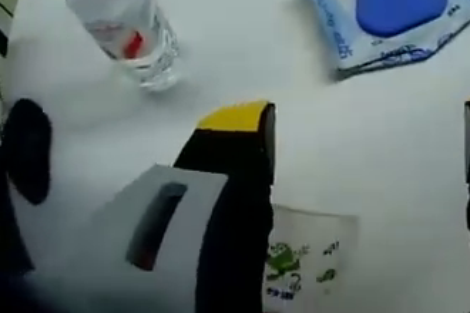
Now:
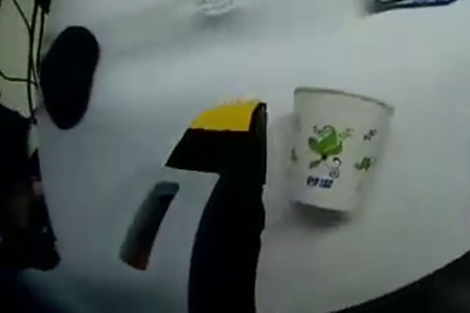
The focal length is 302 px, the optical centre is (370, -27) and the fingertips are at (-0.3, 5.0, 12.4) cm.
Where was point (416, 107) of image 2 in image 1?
[395, 178]
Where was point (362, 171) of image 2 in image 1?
[334, 255]
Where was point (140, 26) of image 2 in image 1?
[88, 100]
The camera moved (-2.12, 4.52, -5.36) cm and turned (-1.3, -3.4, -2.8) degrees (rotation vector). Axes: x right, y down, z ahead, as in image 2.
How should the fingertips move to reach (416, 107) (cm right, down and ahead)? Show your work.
Match in image 1: (395, 178)
Lens distortion: too large to triangulate
Depth by eye ≈ 24.6 cm
Right of the camera ≈ 4.0 cm
Down from the camera ≈ 11.8 cm
From the fingertips = (right, down, depth) - fingertips = (4.0, 11.8, 24.6) - (-0.3, 5.0, 12.4) = (4.3, 6.8, 12.2) cm
Would closing now pinch that exact spot? no
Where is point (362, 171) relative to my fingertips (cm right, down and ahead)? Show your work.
Match in image 1: (334, 255)
Lens distortion: too large to triangulate
Depth by eye ≈ 15.9 cm
Right of the camera ≈ -0.5 cm
Down from the camera ≈ 12.4 cm
From the fingertips = (right, down, depth) - fingertips = (-0.5, 12.4, 15.9) - (-0.3, 5.0, 12.4) = (-0.2, 7.4, 3.5) cm
Would closing now pinch that exact spot? no
